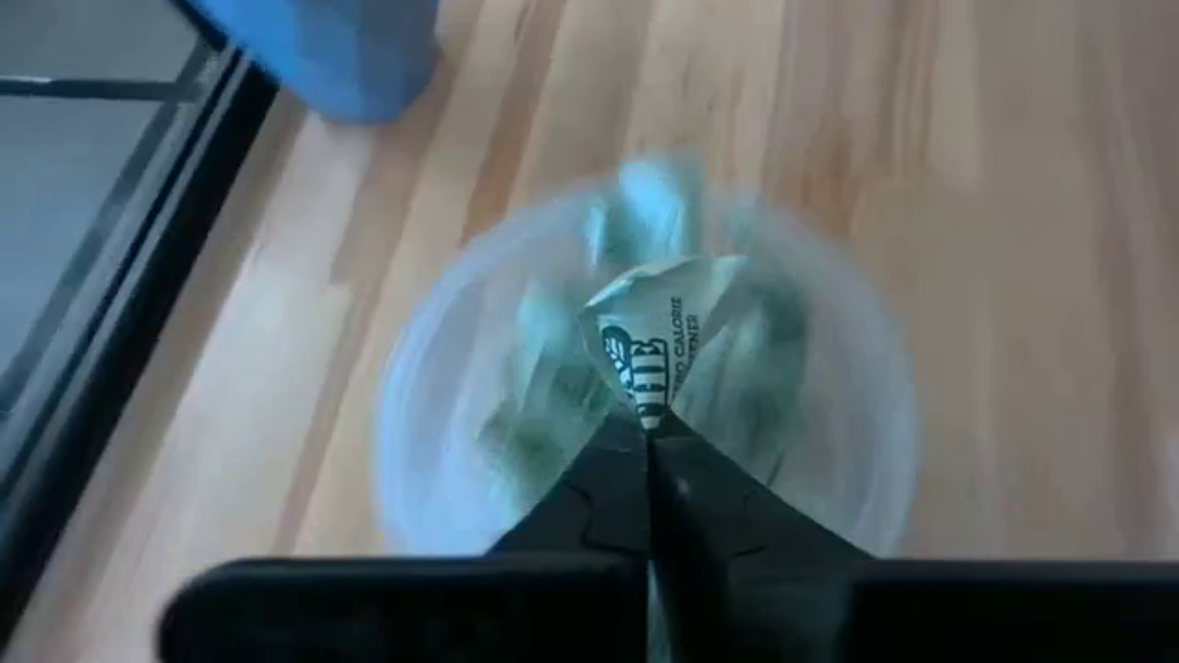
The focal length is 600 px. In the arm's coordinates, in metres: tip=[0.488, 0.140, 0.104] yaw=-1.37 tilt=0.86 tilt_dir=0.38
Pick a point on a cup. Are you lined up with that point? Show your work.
Cup: pixel (350, 56)
Going straight down, the gripper lands at: (686, 530)
Offset right in the image ≈ -0.120 m
Offset up in the image ≈ 0.186 m
Image right, in the arm's axes = (cos(yaw), sin(yaw)) = (cos(-1.37), sin(-1.37)) = (0.199, -0.980)
Image up, in the arm's axes = (-sin(yaw), cos(yaw)) = (0.980, 0.199)
Move = offset right × image right + offset up × image up = -0.120 × (0.199, -0.980) + 0.186 × (0.980, 0.199) = (0.158, 0.155) m
New position = tip + move = (0.488, 0.140) + (0.158, 0.155) = (0.646, 0.295) m
Distance to move = √(0.158² + 0.155²) = 0.221 m
Lined up (within 0.02 m)? 0.221 ≥ 0.02, so no
